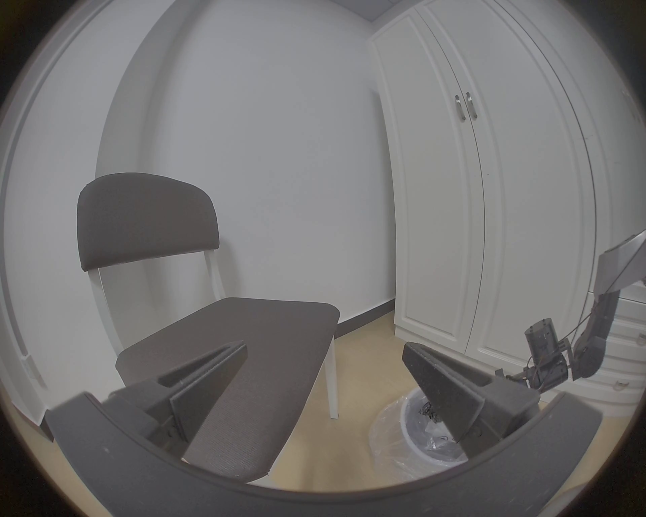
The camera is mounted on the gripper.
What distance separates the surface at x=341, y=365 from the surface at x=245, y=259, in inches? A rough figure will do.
25 inches
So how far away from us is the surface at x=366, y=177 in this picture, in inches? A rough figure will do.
36 inches
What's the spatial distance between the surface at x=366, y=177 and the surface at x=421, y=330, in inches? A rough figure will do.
34 inches
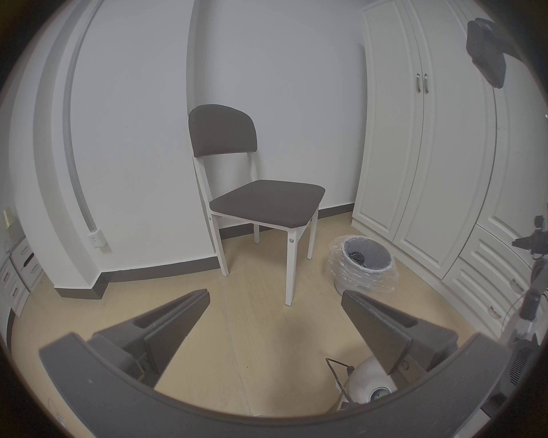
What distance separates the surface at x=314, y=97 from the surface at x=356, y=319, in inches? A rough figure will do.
45 inches
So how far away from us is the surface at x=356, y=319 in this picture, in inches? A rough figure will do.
3 inches
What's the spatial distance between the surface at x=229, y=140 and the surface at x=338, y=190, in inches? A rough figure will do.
39 inches
